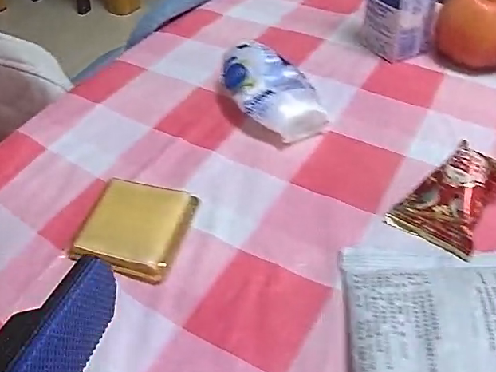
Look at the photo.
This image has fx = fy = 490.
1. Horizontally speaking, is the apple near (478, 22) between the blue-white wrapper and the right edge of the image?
yes
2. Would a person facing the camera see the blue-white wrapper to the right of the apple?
yes
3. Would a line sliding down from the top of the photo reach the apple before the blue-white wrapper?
yes
